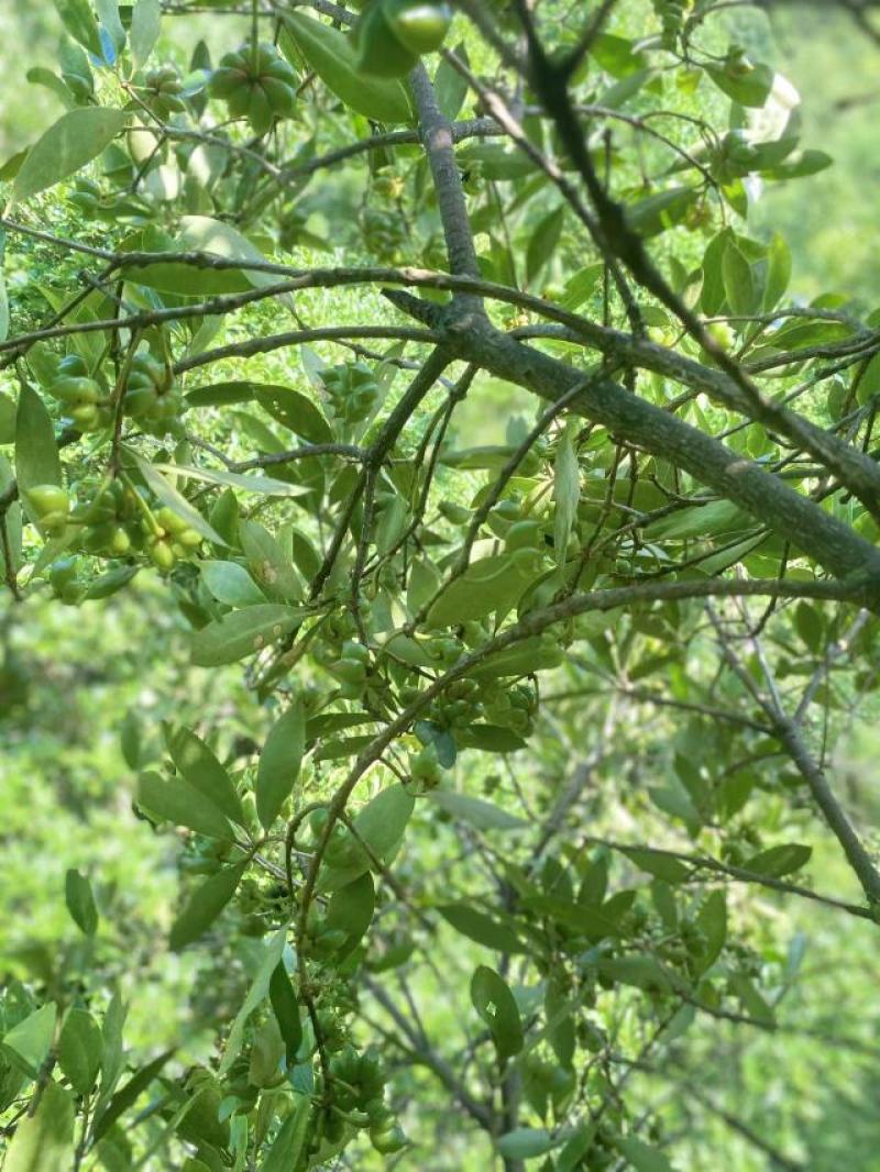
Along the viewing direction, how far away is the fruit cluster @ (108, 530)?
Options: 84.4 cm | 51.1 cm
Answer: 51.1 cm
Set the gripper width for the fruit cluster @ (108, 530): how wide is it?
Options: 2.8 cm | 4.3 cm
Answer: 4.3 cm
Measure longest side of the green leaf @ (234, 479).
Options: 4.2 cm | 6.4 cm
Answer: 4.2 cm
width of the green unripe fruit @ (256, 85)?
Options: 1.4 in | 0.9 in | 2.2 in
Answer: 0.9 in
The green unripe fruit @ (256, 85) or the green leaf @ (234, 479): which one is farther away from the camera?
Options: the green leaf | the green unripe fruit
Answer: the green unripe fruit
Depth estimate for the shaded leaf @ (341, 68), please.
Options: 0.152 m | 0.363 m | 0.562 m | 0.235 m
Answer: 0.562 m
